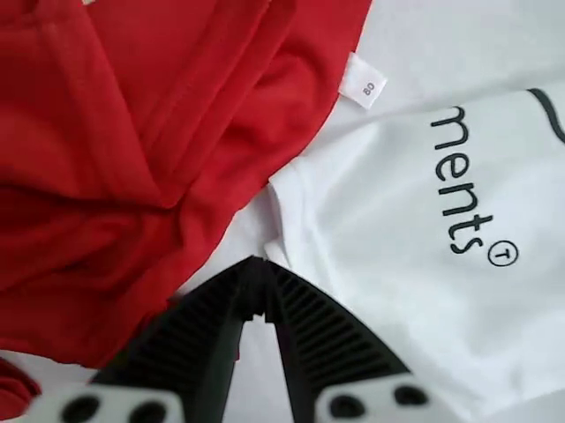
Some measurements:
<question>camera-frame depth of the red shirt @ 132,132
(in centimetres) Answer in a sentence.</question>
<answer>Measured from the camera, the red shirt @ 132,132 is 14.5 cm away.</answer>
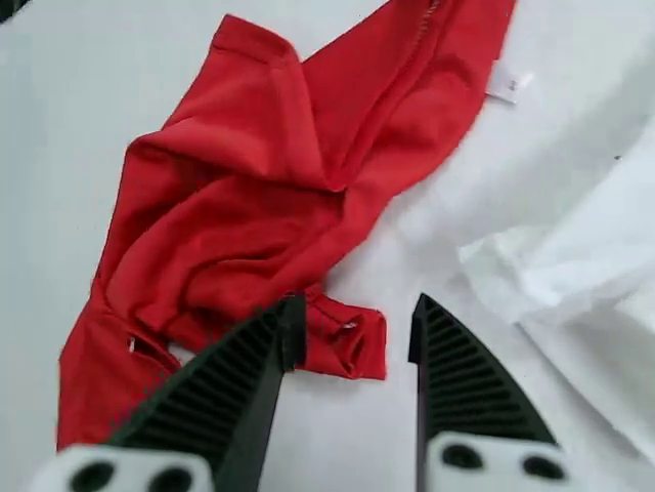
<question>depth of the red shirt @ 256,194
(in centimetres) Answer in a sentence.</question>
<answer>Measured from the camera, the red shirt @ 256,194 is 23.8 cm away.</answer>
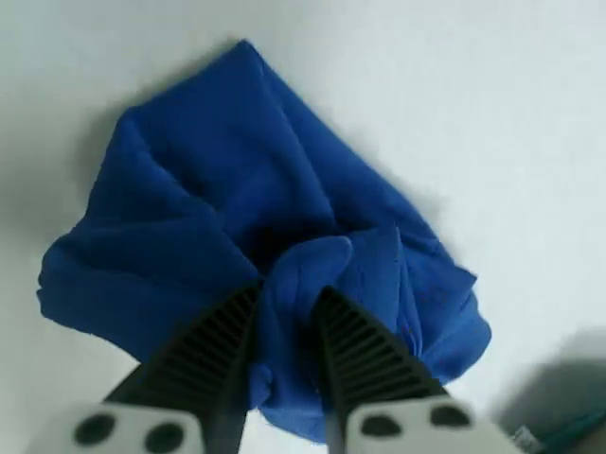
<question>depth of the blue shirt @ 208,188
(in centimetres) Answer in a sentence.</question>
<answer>Measured from the camera, the blue shirt @ 208,188 is 16.2 cm away.</answer>
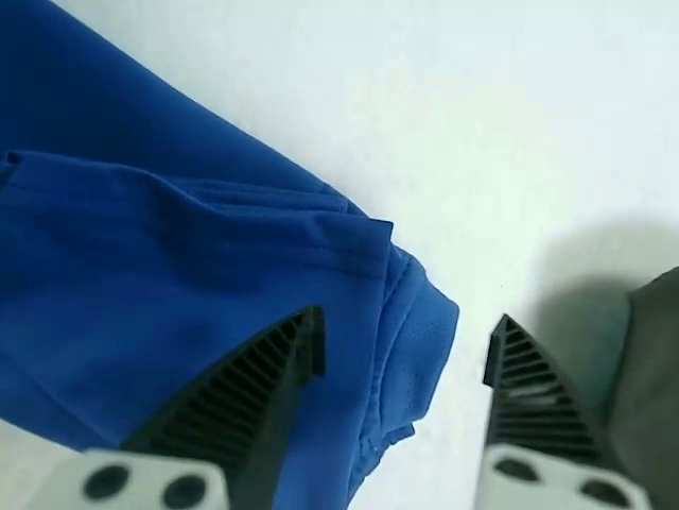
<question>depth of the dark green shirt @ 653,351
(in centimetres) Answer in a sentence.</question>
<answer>Measured from the camera, the dark green shirt @ 653,351 is 15.6 cm away.</answer>
